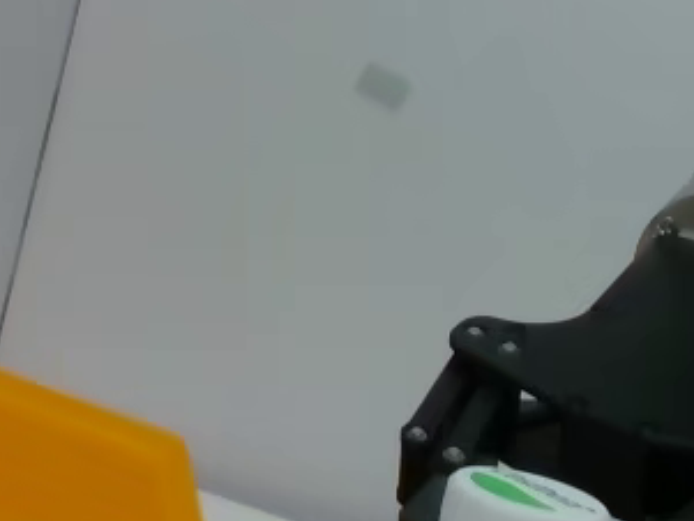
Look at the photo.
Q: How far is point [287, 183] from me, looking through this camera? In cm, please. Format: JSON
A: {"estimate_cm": 85.6}
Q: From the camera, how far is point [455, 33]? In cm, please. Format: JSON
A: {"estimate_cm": 83.2}
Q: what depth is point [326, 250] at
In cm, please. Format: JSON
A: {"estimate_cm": 85.7}
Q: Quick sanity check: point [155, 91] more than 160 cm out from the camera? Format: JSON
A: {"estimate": false}
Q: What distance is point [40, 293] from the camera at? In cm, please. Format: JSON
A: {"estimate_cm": 88.5}
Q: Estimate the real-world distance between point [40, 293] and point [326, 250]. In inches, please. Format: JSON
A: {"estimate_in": 7.3}
